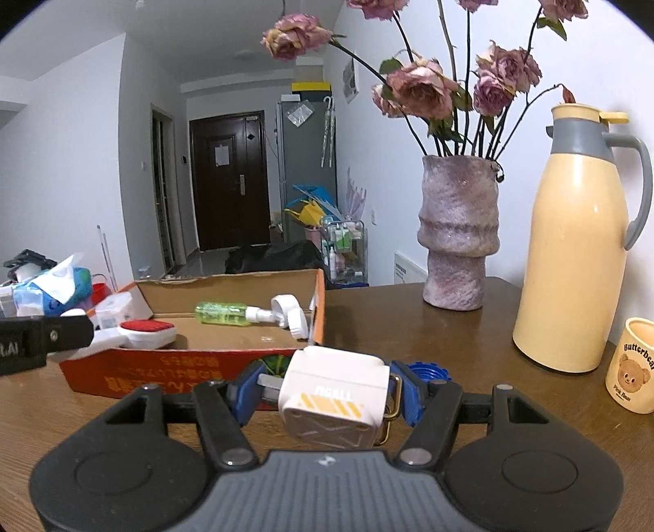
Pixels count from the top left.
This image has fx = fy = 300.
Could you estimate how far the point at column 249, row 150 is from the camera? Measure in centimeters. The depth is 402.1cm.
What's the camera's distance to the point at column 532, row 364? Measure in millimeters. I'd estimate 299mm.
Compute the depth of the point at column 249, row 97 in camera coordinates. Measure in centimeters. About 369.9cm.
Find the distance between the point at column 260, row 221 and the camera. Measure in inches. It's about 174.5in away.
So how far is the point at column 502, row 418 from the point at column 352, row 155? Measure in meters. Looks like 2.319m.
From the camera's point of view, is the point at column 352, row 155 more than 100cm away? Yes.
